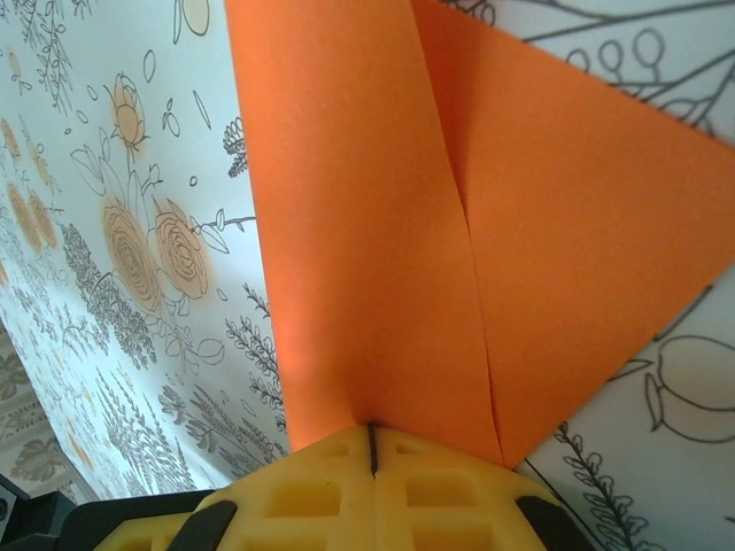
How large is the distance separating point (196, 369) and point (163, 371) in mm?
35

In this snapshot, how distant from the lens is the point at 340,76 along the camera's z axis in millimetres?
65

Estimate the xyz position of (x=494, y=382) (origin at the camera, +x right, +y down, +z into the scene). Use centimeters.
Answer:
(1.9, 1.6, 6.8)

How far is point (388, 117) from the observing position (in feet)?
0.208

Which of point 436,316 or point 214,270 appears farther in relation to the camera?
point 214,270

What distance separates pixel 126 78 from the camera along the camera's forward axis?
11.2 cm

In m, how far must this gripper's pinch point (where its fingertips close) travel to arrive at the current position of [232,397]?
0.062

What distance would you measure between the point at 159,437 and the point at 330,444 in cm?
17.6

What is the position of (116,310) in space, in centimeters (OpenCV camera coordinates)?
(-10.8, 1.5, 19.0)

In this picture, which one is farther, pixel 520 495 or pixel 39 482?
pixel 39 482

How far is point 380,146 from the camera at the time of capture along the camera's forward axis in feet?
0.215

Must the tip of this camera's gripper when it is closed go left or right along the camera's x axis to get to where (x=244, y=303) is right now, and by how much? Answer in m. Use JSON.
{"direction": "left", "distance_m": 0.033}

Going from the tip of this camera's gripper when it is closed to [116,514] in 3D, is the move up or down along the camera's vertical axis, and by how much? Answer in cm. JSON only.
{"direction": "down", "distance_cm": 2.7}

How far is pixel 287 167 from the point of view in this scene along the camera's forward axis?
78 millimetres

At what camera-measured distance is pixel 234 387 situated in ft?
0.438

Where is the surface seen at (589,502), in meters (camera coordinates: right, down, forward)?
(0.031, 0.033, 0.064)

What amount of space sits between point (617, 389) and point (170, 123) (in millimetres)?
105

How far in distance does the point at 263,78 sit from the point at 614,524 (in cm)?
8.6

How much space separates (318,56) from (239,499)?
0.212 ft

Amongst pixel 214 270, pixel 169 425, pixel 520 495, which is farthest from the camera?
pixel 169 425

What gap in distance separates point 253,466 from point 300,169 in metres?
0.111

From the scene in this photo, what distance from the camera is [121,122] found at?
12.3 cm

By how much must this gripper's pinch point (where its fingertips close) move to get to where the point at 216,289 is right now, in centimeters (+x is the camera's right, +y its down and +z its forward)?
(-4.2, -3.2, 2.6)

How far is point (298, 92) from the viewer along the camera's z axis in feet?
0.232

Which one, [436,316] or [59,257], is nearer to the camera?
[436,316]

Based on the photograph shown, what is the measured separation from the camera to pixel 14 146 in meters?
0.209

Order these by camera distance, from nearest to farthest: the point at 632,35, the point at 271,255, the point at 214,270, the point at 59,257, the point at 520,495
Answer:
the point at 632,35 → the point at 520,495 → the point at 271,255 → the point at 214,270 → the point at 59,257
